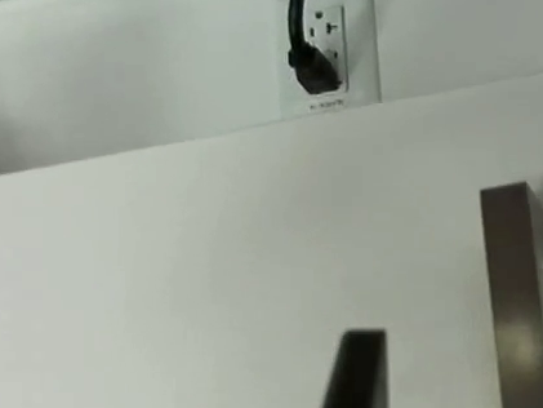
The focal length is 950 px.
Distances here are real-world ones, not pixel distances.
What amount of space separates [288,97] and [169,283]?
1.337 ft

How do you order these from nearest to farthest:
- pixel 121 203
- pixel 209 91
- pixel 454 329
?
pixel 454 329
pixel 121 203
pixel 209 91

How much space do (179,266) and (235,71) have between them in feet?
1.422

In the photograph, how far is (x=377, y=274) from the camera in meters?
0.268

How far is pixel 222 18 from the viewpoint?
72.9 centimetres

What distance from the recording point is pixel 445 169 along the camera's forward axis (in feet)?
0.883

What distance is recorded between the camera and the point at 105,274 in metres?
0.303

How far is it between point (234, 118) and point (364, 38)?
11.0 centimetres

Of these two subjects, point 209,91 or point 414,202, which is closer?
point 414,202

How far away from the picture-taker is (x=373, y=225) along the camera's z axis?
0.273 m

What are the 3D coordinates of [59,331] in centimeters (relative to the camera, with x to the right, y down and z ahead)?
(-6.2, 3.9, 30.4)

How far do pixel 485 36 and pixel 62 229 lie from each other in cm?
40.5

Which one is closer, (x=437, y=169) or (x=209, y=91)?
(x=437, y=169)

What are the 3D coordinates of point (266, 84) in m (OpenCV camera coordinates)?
(-0.001, -0.085, 0.698)

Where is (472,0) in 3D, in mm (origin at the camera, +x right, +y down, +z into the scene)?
(138, -141, 649)

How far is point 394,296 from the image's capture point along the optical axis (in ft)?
0.867

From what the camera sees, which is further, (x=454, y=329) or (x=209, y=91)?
(x=209, y=91)

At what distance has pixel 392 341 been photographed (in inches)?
10.27

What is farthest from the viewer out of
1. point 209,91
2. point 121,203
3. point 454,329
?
point 209,91

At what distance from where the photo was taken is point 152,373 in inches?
11.30

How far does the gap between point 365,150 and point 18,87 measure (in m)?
0.556

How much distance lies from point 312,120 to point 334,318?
6.1 cm

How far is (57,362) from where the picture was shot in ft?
0.986
